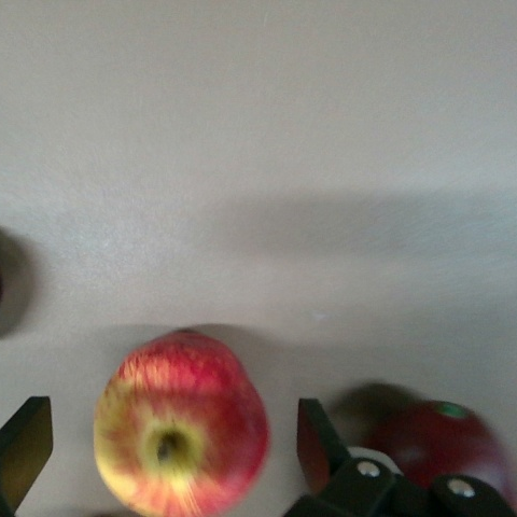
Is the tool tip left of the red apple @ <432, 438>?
yes
